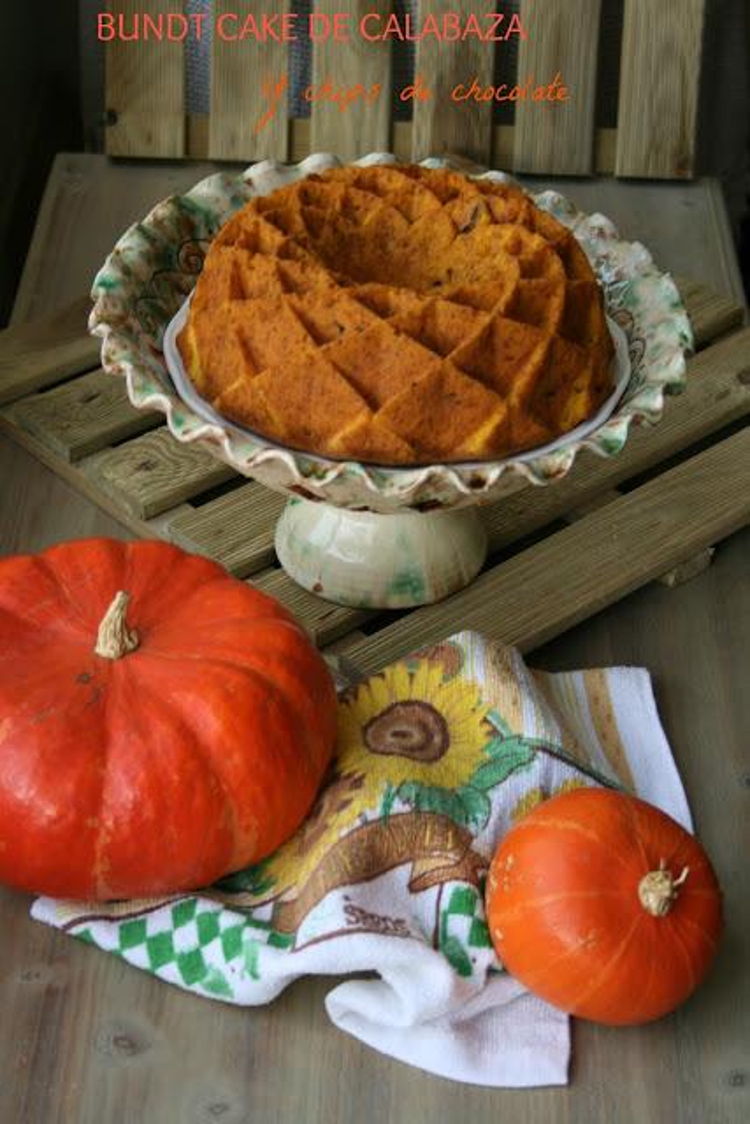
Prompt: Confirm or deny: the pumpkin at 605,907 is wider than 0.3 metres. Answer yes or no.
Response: No.

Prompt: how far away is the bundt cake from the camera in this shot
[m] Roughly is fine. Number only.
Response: 1.3

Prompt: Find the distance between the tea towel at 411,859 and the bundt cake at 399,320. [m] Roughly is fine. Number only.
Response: 0.3

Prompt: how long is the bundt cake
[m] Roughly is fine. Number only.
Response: 0.2

